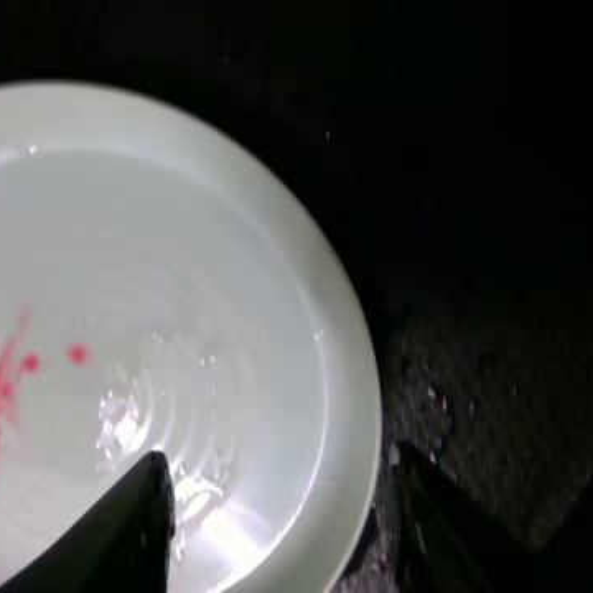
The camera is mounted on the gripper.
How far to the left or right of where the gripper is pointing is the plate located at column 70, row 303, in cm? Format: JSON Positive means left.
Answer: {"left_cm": 6.0}
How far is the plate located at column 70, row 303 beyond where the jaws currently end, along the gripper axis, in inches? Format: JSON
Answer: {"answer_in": 3.0}
